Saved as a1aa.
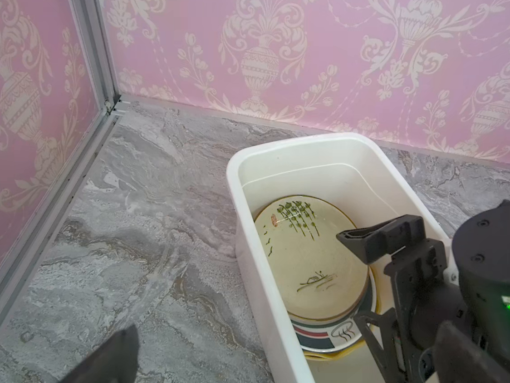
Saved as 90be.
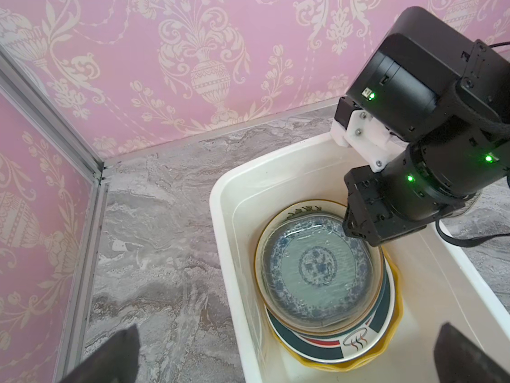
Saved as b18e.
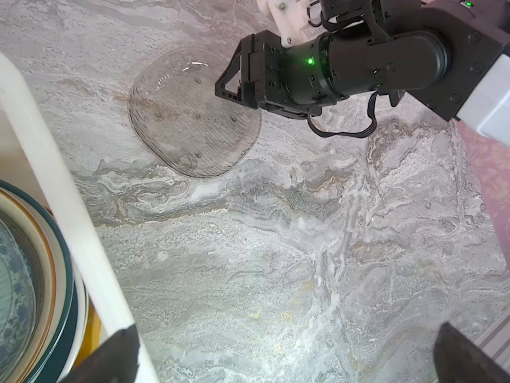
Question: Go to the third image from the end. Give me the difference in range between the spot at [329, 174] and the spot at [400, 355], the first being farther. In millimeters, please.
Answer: 220 mm

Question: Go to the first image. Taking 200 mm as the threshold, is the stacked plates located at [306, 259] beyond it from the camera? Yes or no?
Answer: yes

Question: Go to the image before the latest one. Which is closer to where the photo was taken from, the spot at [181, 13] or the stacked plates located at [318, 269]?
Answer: the stacked plates located at [318, 269]

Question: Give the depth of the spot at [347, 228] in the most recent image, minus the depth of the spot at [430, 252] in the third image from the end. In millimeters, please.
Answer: 192 mm

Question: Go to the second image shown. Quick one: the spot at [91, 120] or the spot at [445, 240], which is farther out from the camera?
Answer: the spot at [91, 120]

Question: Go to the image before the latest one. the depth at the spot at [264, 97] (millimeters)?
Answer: 693 mm

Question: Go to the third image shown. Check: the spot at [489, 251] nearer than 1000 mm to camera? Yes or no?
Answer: yes

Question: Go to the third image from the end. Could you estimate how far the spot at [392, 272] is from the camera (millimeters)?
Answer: 237 mm

